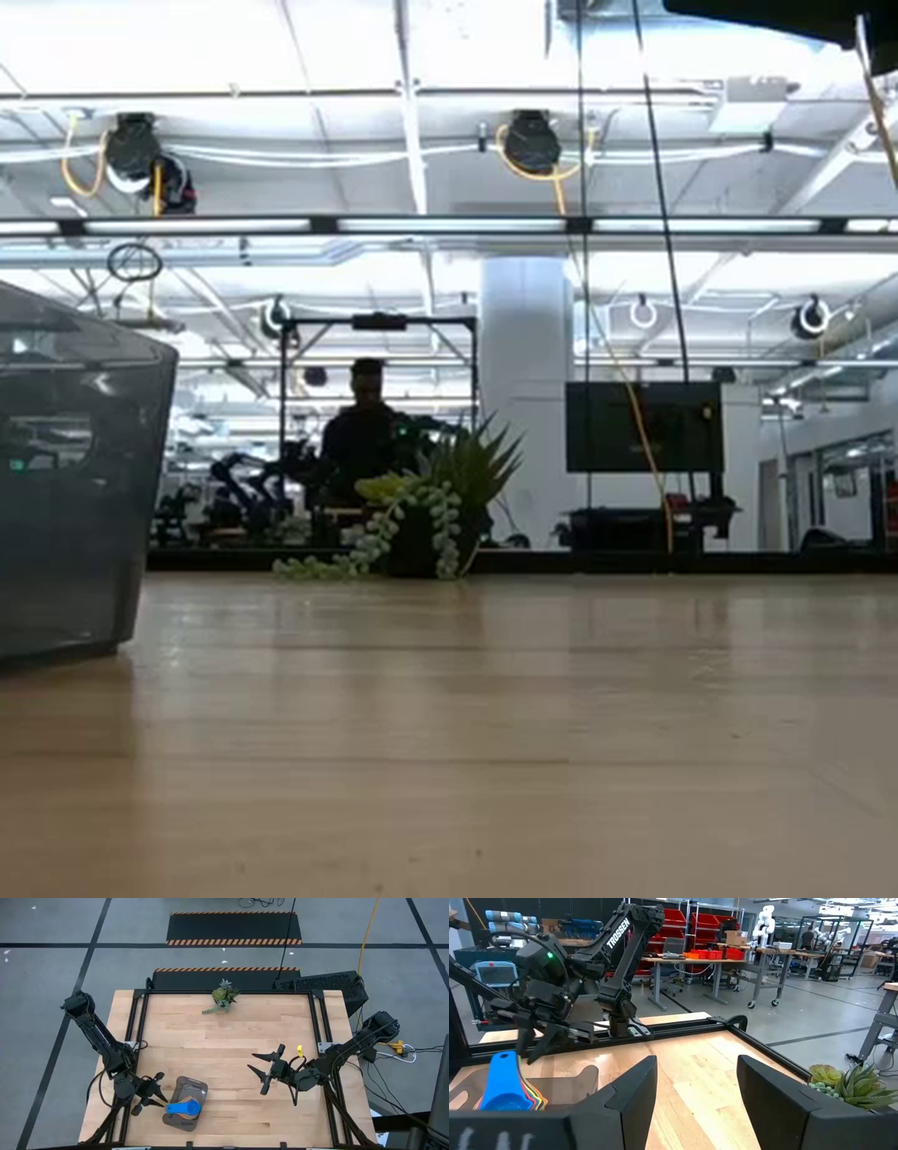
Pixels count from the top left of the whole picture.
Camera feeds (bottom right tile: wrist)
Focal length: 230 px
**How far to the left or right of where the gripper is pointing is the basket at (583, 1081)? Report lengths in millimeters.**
204mm to the left

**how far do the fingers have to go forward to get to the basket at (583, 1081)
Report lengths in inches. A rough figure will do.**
12in

